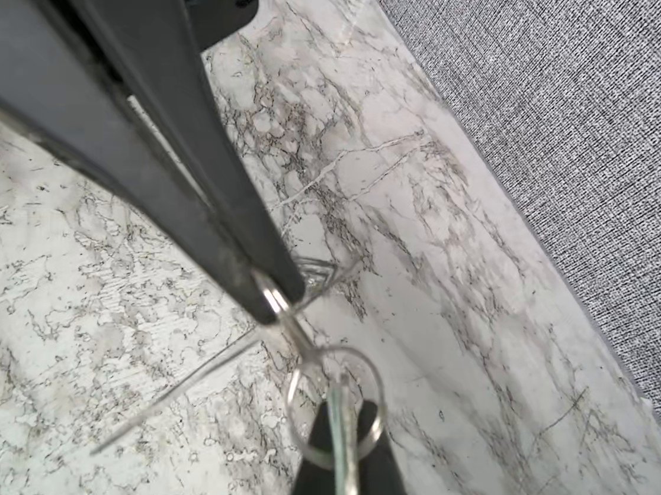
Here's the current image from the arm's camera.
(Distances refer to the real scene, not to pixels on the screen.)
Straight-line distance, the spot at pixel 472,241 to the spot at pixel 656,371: 0.28 metres.
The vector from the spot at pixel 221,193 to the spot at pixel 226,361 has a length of 0.31 metres.
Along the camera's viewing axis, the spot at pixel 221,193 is 0.07 metres out.
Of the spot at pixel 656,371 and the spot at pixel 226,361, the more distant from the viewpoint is the spot at pixel 656,371.
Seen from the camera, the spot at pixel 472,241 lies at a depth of 0.52 metres.
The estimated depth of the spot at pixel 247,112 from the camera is 0.49 metres.
